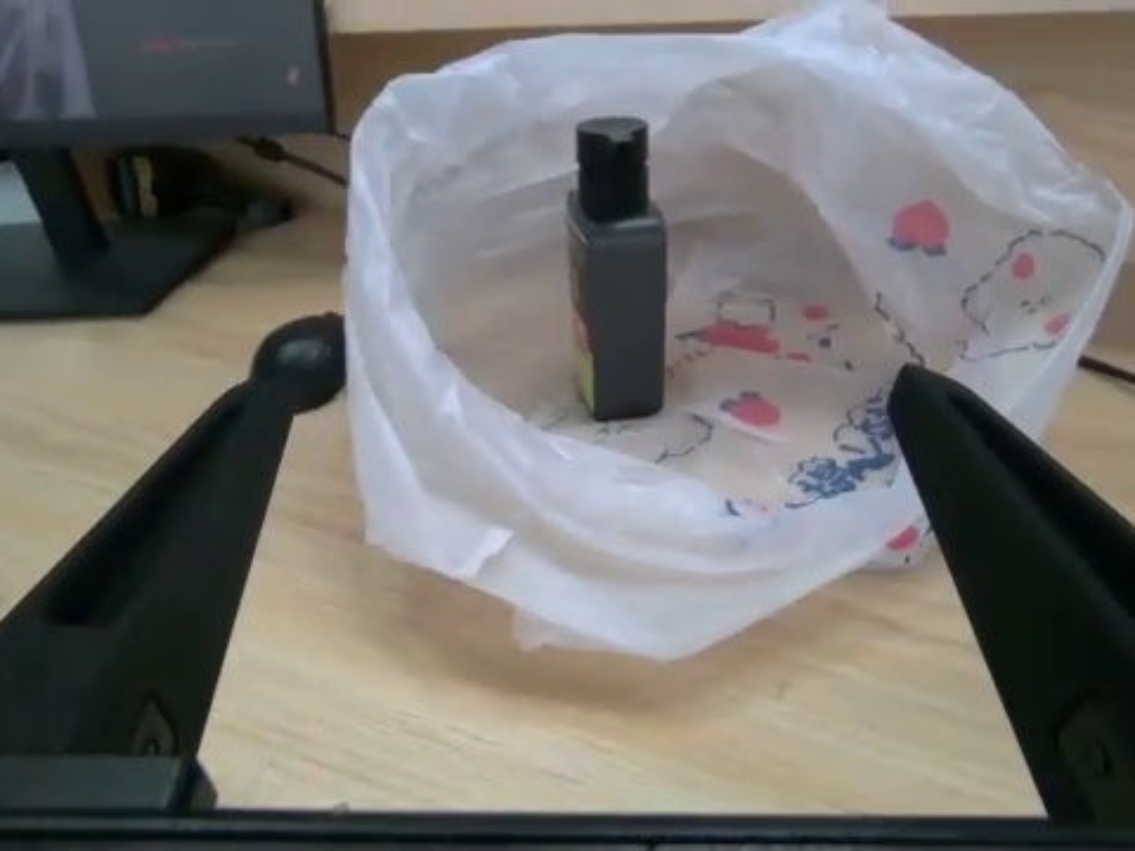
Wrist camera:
camera to the white shopping bag distance pls
Options: 306 mm | 208 mm
306 mm
Next: overall length of the black pump bottle.
Options: 40 mm | 138 mm | 21 mm | 74 mm
138 mm
Width across the black pump bottle, please.
Options: 19 mm | 29 mm | 42 mm | 63 mm
42 mm
Camera distance of the black pump bottle?
Options: 346 mm | 169 mm
346 mm
Estimate the distance that separates the black pump bottle and the white shopping bag.
Options: 59 mm | 117 mm | 30 mm
117 mm
